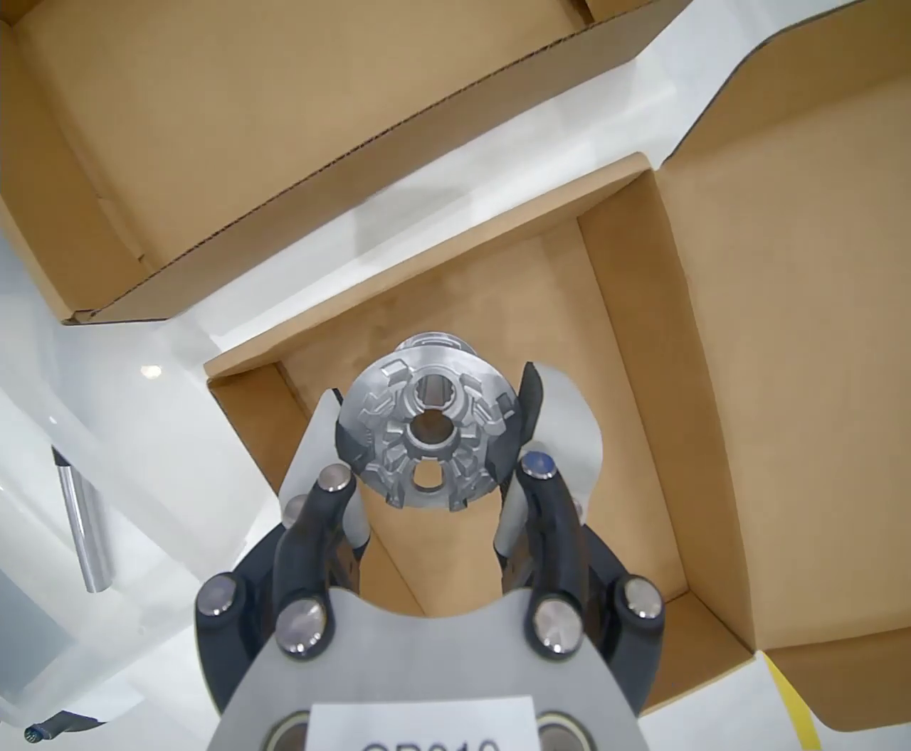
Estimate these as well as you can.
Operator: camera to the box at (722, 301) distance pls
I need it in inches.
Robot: ~5.7 inches
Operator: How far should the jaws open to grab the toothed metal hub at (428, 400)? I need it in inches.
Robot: ~2.2 inches
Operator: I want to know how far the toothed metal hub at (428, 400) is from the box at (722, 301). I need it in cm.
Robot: ~13.9 centimeters
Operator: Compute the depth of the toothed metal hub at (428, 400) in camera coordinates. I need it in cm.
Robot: ~10.7 centimeters
